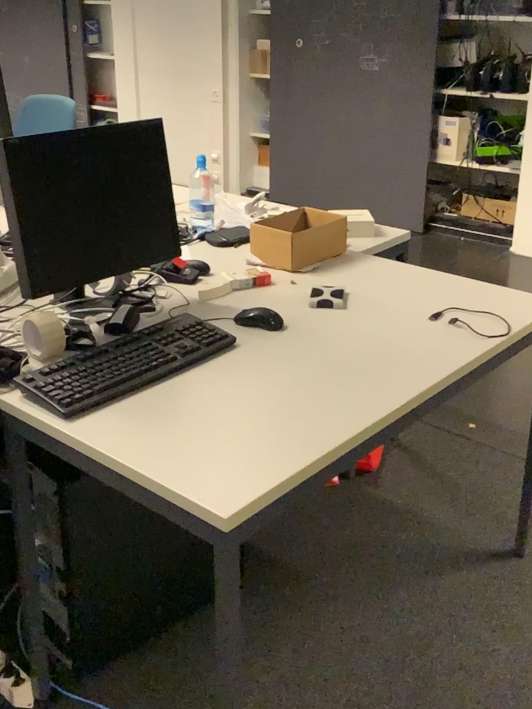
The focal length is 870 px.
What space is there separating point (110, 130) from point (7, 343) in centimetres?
54

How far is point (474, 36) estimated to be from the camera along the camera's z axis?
4.77 meters

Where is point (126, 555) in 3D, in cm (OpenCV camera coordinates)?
(-32, 45, 200)

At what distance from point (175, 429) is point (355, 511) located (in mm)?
1178

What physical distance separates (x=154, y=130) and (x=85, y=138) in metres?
0.27

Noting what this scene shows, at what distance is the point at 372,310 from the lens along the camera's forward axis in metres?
2.05

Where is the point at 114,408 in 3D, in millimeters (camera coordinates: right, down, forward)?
(-281, 100, 1617)

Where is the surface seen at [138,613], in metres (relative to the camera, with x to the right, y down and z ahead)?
(-0.30, 0.60, 2.08)

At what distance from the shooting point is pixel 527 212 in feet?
15.3

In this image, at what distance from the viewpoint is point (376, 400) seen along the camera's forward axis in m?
1.66

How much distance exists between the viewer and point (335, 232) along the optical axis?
7.96ft

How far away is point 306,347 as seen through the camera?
187 cm

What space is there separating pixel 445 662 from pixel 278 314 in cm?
88

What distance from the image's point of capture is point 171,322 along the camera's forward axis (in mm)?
1944

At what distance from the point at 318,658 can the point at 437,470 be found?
3.01ft

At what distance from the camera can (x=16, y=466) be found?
1.90 metres

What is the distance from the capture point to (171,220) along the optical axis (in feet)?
7.23
